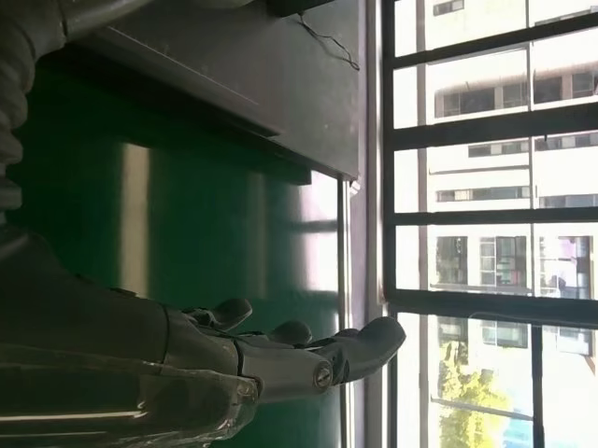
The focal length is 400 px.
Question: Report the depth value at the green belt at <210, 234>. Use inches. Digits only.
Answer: 17.1

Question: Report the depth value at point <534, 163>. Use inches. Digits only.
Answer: 77.4

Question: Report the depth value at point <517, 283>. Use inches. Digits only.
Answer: 77.7

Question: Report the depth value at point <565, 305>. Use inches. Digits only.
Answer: 72.2

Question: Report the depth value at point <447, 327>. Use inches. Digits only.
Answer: 82.9

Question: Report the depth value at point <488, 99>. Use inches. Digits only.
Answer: 82.5

